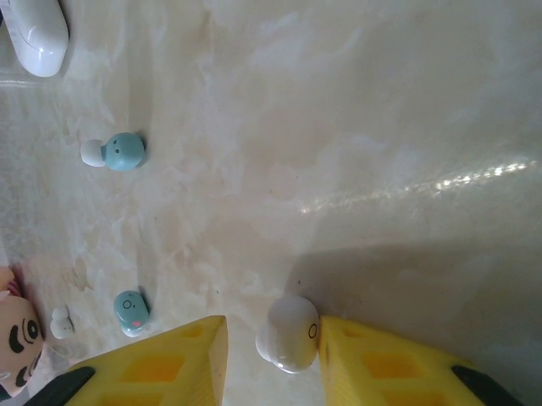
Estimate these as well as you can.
What's the camera's distance to pixel (116, 156) (cm)?
14.1 cm
how far away is pixel (98, 271) from the camera in this shot
Use cm.
22.4 cm
Could you estimate how far pixel (262, 237) is from the camera (cm)?
10.8 cm
Which is at less depth: pixel (538, 276) or pixel (162, 215)?
pixel (538, 276)
does pixel (87, 122) exceed 29 cm in distance from the camera
(yes/no)
no
Tell me the distance from the viewpoint to pixel (139, 337). Use cm.
19.6 cm
